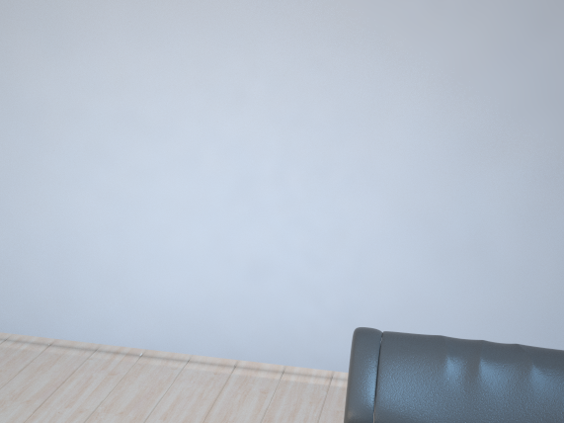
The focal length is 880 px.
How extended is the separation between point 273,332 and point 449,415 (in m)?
2.10

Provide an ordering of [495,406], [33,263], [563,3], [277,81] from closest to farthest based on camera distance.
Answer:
[495,406] → [563,3] → [277,81] → [33,263]

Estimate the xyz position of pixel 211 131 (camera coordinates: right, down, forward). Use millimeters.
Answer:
(-330, -372, 4190)

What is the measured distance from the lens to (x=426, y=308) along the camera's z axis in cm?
420

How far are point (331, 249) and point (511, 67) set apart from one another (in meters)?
1.17

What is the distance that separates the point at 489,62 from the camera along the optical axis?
12.8ft

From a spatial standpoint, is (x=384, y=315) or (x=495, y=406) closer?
(x=495, y=406)

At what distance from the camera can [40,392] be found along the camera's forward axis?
408 cm

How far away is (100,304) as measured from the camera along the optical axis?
4.51 metres

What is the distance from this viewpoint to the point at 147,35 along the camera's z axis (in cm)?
414

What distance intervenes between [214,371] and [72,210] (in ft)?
3.52

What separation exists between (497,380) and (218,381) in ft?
7.10

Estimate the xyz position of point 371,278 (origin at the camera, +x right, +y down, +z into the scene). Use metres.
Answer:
(0.44, 0.32, 4.22)

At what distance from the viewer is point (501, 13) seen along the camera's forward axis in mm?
3832

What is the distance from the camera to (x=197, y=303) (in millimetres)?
4412

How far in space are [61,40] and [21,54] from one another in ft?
0.73

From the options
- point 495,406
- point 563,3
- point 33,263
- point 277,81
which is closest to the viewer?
point 495,406

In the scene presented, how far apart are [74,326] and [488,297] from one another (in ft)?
6.95

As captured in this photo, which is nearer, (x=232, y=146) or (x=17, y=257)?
(x=232, y=146)

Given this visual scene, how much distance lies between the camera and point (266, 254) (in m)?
4.28

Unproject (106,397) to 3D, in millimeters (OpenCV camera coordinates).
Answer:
(-820, 868, 4058)

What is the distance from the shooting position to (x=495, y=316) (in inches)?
163
